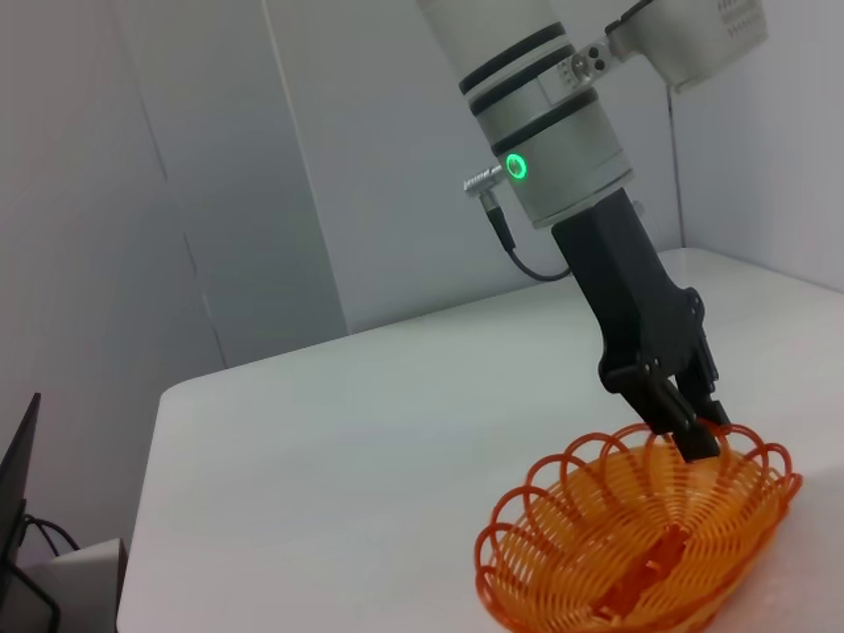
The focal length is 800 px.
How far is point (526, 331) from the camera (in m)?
0.750
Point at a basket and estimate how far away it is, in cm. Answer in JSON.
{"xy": [640, 540], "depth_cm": 42.4}
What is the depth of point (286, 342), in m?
1.212
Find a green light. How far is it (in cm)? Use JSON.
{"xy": [517, 168], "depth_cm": 38.8}
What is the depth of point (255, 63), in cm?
107.1
